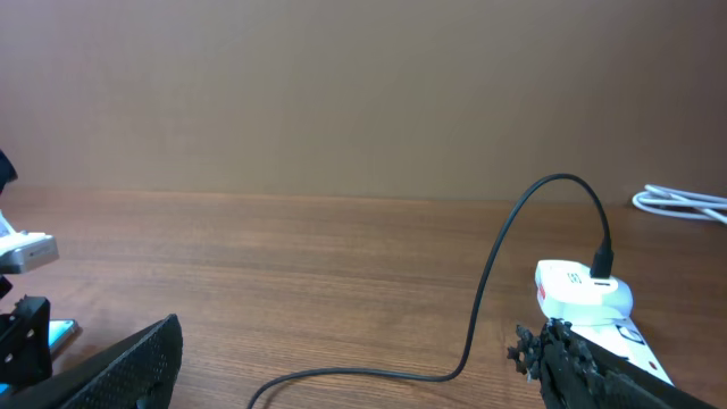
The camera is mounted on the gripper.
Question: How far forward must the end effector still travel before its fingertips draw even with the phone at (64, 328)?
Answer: The approach depth from the fingertips to the phone at (64, 328) is about 7.9 inches.

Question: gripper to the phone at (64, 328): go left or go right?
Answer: To bring the tool in line with the phone at (64, 328), nudge it left.

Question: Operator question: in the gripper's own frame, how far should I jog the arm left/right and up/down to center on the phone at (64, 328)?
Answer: To line the gripper up with the phone at (64, 328) in its own frame, it should move 11.5 inches left and 7.5 inches down.

